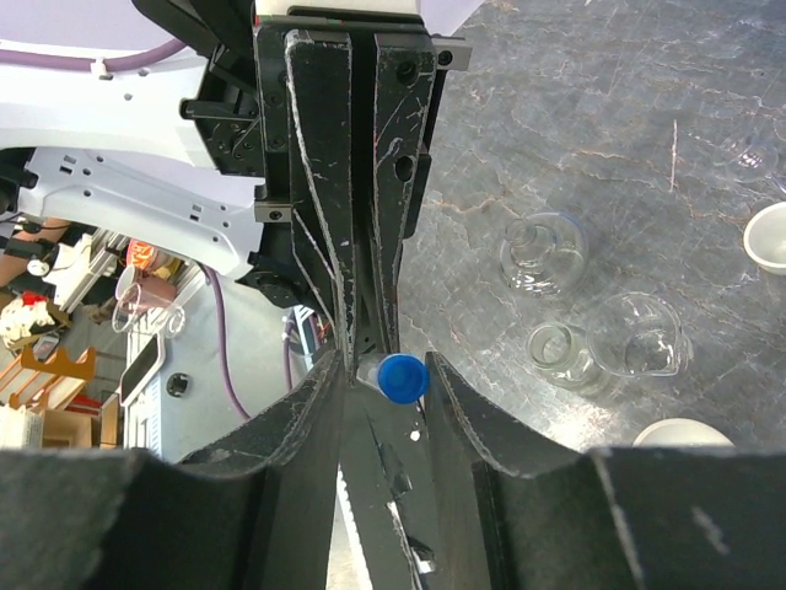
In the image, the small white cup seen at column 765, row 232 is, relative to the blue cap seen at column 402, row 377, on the right.
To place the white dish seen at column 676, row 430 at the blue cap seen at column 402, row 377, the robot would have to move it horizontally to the left in the image.
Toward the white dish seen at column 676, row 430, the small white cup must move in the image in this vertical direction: down.
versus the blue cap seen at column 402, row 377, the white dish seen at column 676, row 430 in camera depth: farther
